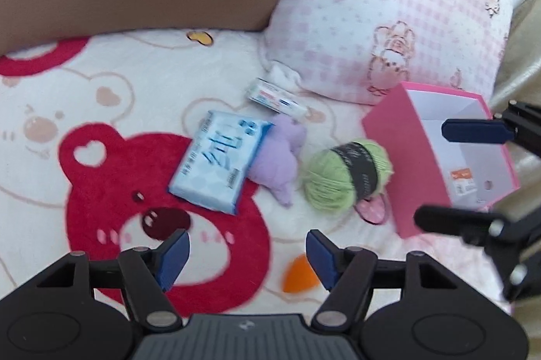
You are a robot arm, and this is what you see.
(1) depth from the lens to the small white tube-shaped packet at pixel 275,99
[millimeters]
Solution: 369 mm
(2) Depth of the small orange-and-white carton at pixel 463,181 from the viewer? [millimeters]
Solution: 416 mm
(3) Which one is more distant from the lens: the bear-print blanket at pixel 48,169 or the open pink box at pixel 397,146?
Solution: the open pink box
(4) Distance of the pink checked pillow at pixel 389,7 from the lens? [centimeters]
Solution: 36.1 cm
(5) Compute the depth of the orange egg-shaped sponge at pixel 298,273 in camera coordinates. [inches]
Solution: 11.8 in
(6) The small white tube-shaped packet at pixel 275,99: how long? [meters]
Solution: 0.083 m
